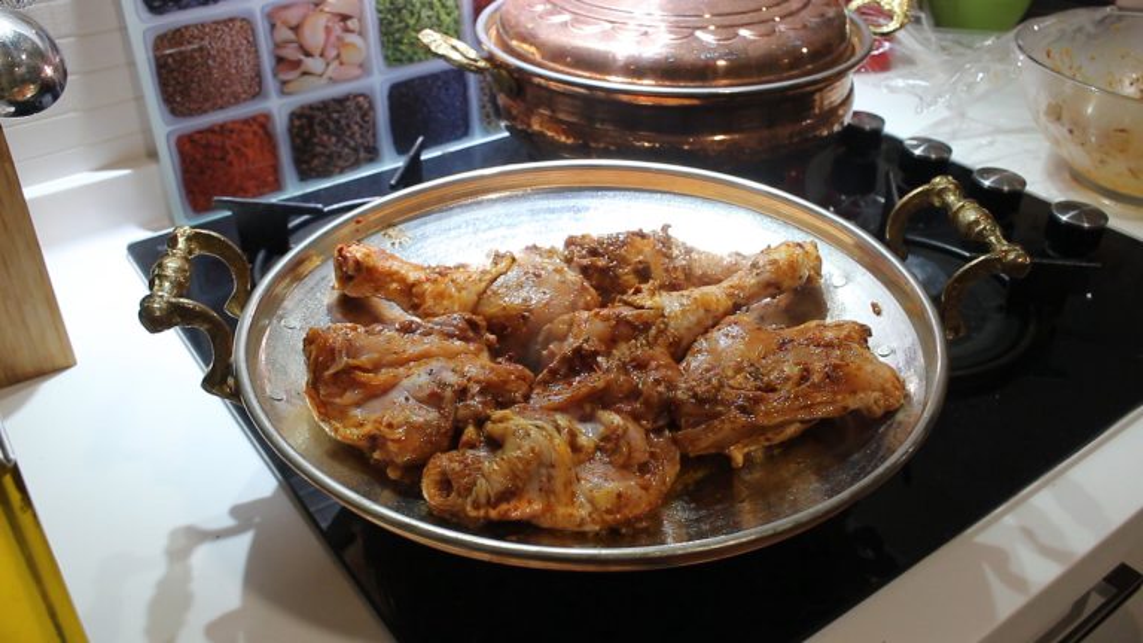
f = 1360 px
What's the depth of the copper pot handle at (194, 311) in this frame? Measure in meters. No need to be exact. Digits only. 0.52
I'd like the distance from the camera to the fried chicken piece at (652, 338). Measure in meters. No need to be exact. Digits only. 0.58
